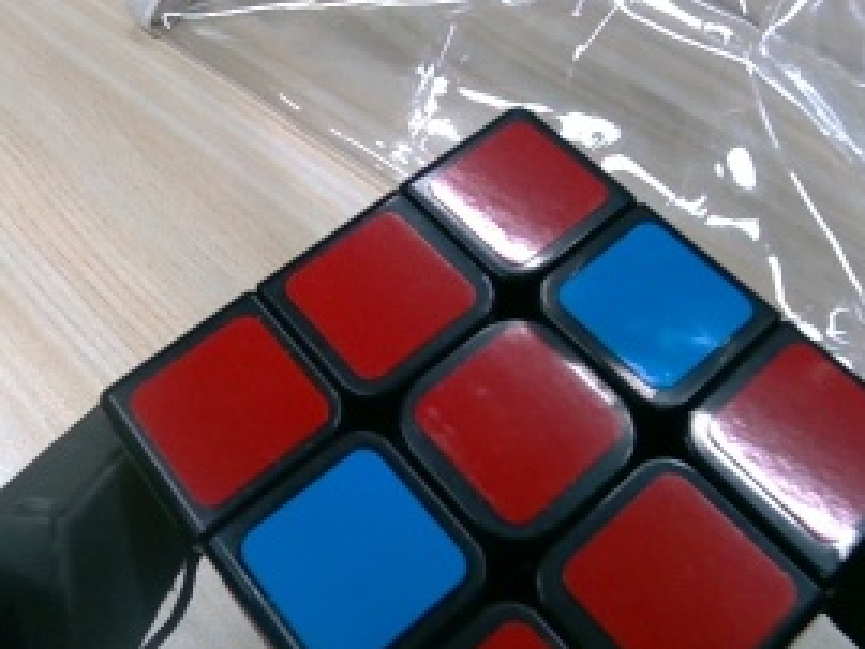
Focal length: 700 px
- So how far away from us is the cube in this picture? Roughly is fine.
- Looks like 6 centimeters.
